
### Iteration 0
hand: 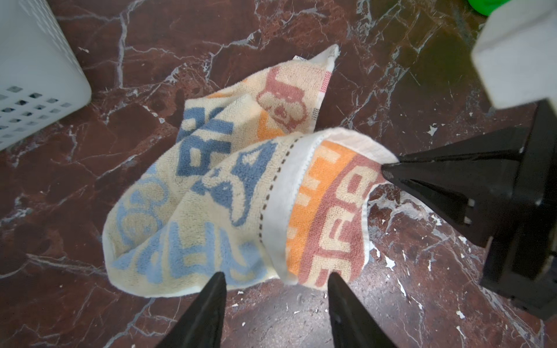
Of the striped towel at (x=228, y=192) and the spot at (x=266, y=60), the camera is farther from the spot at (x=266, y=60).
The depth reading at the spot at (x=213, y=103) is 0.177 m.
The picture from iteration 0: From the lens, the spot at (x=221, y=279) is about 0.090 m away.
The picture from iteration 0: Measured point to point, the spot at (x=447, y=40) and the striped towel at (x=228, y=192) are 0.301 m apart.

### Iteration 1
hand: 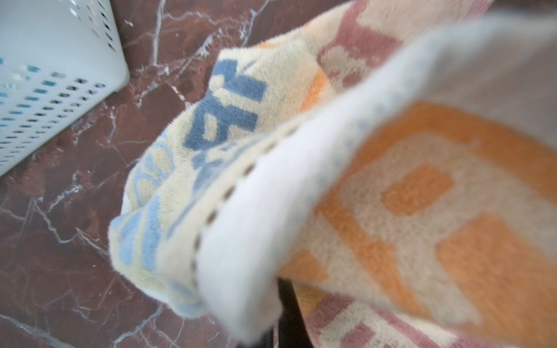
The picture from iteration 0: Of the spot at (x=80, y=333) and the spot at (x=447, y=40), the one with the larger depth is the spot at (x=447, y=40).
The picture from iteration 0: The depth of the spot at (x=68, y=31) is 0.209 m.

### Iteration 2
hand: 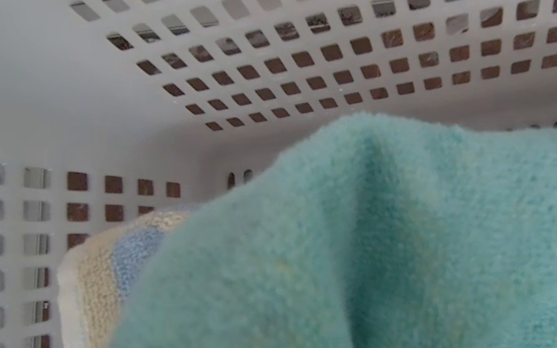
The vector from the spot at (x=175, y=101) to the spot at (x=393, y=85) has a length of 0.083 m.
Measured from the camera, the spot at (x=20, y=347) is 0.150 m away.
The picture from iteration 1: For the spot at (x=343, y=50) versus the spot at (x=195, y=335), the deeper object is the spot at (x=195, y=335).
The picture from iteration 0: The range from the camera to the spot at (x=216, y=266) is 0.141 m.
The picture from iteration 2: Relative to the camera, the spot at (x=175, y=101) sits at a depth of 0.181 m.
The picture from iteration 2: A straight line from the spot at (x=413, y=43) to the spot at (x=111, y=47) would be 0.097 m long.
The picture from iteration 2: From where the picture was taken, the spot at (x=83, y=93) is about 0.165 m away.
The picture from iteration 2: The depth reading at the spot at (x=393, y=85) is 0.165 m.
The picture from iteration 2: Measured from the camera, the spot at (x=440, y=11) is 0.132 m away.
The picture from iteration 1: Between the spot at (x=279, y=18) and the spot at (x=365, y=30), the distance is 0.068 m.
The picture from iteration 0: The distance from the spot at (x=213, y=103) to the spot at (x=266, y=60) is 0.085 m.
